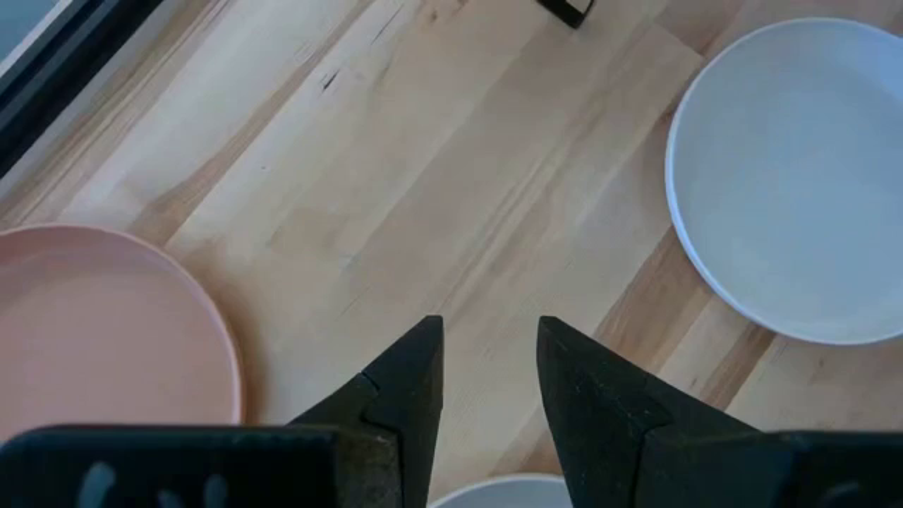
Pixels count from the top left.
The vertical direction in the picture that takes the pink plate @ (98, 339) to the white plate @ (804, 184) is up.
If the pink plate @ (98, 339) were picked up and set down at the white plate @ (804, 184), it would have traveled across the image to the right.
